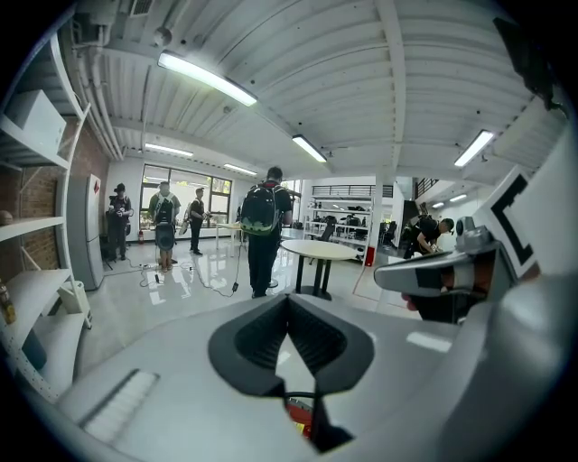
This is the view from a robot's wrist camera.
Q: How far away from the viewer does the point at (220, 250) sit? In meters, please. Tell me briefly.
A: Roughly 3.59 m.
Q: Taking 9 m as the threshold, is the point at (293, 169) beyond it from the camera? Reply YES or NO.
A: NO.
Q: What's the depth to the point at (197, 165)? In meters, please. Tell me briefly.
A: Roughly 4.02 m from the viewpoint.
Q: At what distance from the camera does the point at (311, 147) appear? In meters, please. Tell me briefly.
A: Somewhere near 2.32 m.
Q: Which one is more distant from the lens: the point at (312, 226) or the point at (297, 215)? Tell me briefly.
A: It would be the point at (297, 215).
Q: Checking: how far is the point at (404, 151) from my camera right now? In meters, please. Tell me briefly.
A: Somewhere near 2.25 m.
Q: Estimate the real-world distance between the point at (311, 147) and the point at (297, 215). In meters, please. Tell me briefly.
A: Just about 3.65 m.
